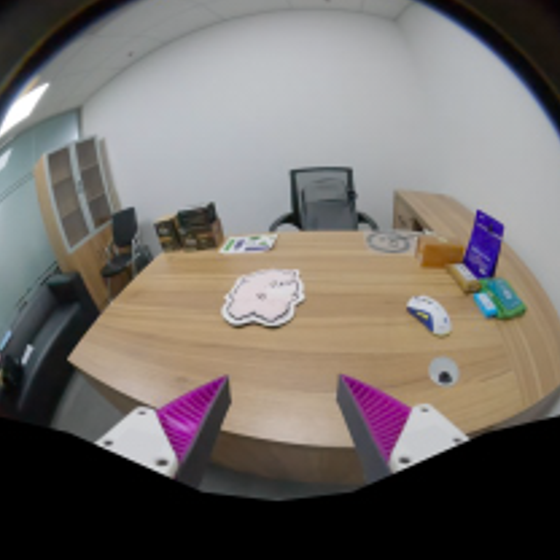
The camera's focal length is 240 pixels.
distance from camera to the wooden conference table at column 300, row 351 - 42 cm
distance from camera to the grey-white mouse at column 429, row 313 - 41 cm
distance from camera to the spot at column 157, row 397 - 36 cm
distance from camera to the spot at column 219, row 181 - 190 cm
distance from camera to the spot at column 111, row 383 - 38 cm
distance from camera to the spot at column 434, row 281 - 54 cm
